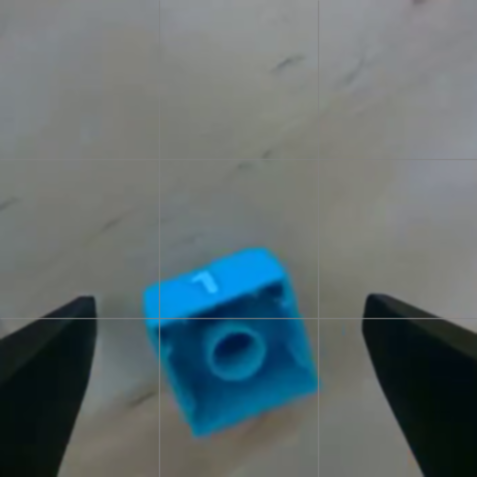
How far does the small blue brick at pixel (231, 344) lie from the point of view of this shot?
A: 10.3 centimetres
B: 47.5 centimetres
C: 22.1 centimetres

A

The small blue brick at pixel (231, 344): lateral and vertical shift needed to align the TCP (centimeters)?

Left by 0.1 centimetres; down by 0.4 centimetres

